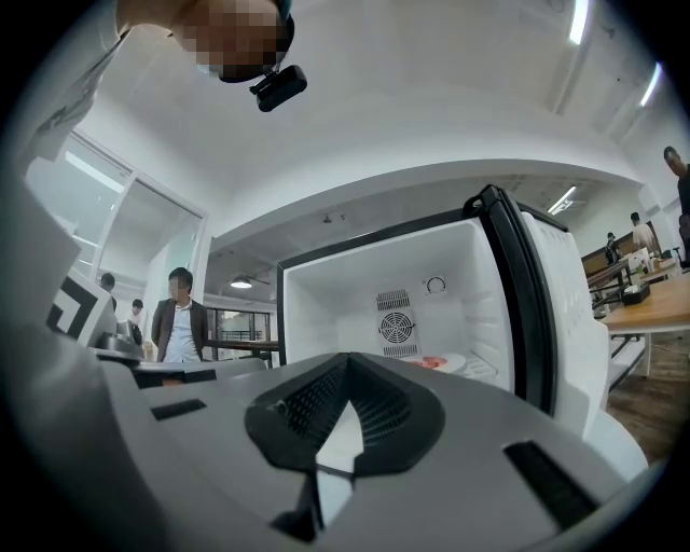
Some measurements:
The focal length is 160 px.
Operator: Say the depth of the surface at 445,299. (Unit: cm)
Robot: Around 36.6 centimetres.
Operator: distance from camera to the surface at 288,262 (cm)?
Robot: It's about 33.4 centimetres away.
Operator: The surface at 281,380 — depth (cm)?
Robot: Somewhere near 6.5 centimetres.
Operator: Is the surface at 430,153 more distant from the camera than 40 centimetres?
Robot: yep
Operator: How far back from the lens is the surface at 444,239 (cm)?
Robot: Roughly 23.7 centimetres.
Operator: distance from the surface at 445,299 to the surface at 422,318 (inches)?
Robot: roughly 3.0 inches
